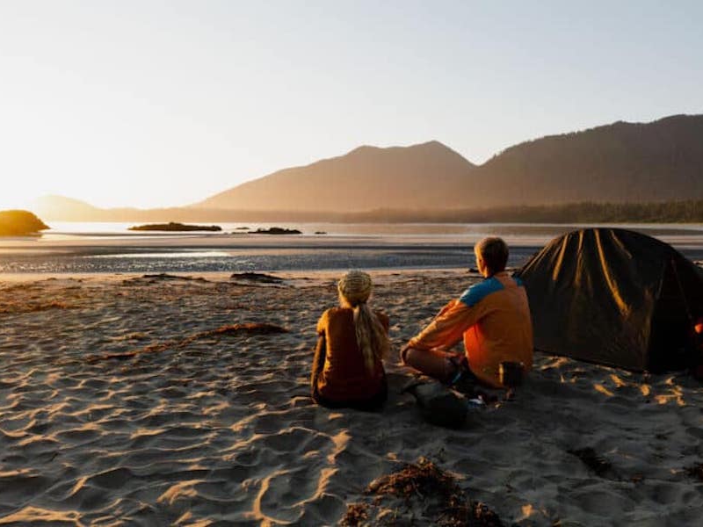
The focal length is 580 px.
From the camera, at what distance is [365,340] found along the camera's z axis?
5444mm

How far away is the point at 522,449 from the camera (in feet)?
16.6

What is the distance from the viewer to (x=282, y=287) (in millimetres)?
17591

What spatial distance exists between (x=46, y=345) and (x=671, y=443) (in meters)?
8.50

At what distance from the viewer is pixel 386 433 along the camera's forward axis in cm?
539

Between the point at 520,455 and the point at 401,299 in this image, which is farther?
the point at 401,299

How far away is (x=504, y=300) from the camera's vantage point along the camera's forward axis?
6.07m

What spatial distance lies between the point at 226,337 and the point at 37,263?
2151 centimetres

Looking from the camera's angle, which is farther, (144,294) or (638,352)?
(144,294)

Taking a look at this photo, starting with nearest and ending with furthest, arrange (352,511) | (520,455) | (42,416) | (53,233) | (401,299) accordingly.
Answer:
(352,511)
(520,455)
(42,416)
(401,299)
(53,233)

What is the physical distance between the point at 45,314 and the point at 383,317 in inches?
356

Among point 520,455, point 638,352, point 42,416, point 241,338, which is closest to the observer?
point 520,455

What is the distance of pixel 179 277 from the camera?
20.2 meters

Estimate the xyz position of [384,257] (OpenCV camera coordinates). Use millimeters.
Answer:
(1817, -310, 31923)

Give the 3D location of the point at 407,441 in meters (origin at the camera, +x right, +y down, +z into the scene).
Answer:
(0.50, 1.61, 5.23)

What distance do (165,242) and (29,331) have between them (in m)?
40.1

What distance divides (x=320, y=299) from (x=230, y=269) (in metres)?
11.9

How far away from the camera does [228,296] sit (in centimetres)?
1525

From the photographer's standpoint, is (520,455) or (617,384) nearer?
(520,455)

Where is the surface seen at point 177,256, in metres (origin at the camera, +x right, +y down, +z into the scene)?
(-9.95, -0.42, 33.39)

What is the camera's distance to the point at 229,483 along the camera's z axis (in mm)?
4492

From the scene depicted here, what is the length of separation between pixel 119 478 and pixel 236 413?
1.57m

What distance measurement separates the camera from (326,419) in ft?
18.9
